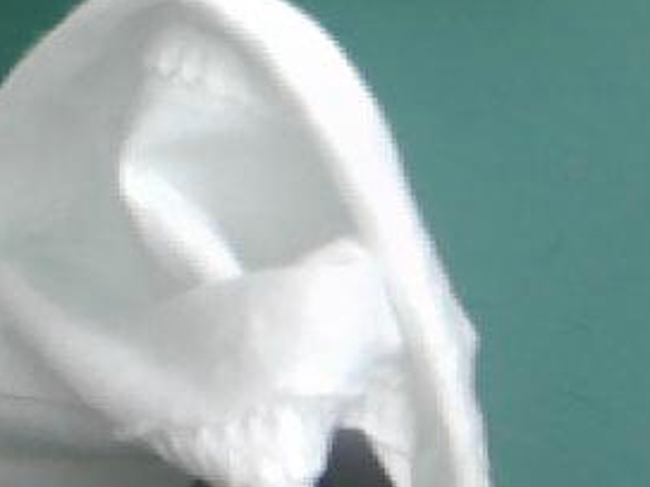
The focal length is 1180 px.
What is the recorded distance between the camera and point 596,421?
34.7cm

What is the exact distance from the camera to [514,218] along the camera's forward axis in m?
0.366

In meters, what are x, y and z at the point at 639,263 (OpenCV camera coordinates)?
(0.096, 0.006, 0.367)

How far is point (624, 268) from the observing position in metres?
0.365

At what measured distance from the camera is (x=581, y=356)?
1.160 ft

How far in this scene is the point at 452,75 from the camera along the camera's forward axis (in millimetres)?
381

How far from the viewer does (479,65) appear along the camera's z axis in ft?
1.258

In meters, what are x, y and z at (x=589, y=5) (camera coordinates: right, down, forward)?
(0.088, -0.080, 0.397)

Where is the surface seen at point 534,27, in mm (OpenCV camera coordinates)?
(69, -72, 391)

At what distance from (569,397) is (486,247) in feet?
0.166

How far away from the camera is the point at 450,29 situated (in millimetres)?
387

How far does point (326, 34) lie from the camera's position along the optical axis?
37.9 centimetres

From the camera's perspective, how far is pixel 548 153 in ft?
1.233
